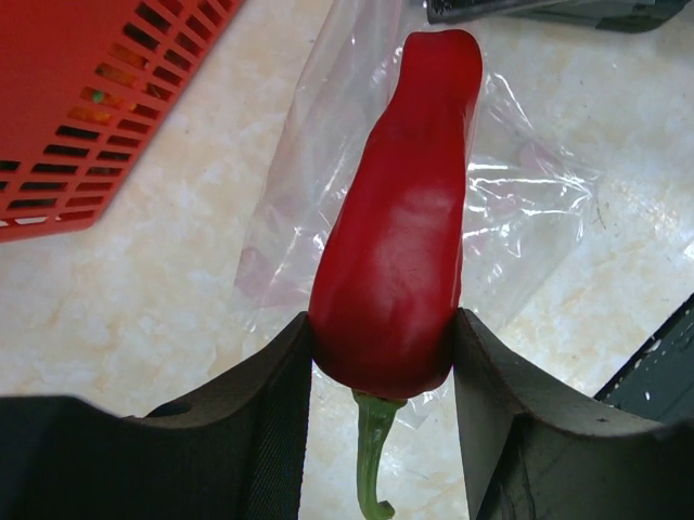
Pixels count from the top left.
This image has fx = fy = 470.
Pixel x=330, y=320 has a depth from the camera of 132 mm.
In this image, the depth of pixel x=598, y=95 is roughly 343 mm.
The nearer to the camera, of pixel x=345, y=87 and pixel x=43, y=333, is pixel x=345, y=87.
The photo places pixel x=297, y=226 at a depth of 397 mm.
The distance from the camera to pixel x=261, y=382 is 89 mm.
The distance from the camera to pixel x=206, y=313 is 417 mm.
Pixel x=345, y=87 lies at a distance from pixel x=330, y=320 of about 296 mm.
